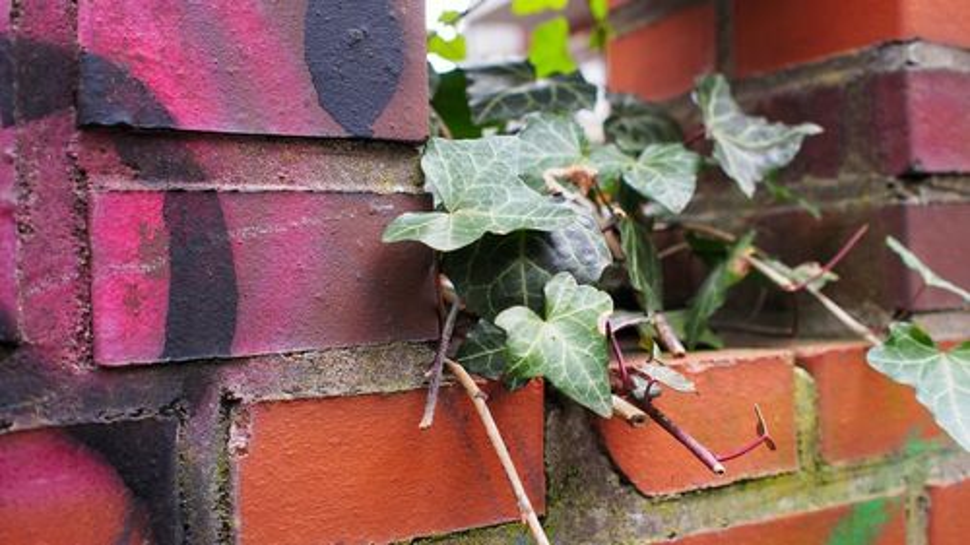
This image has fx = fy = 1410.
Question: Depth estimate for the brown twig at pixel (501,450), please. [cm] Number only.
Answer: 49.2

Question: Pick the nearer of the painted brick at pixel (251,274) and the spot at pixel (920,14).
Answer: painted brick at pixel (251,274)

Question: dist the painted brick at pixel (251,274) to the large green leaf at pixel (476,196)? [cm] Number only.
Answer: 8.6

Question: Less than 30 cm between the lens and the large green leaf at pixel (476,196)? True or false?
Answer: False.

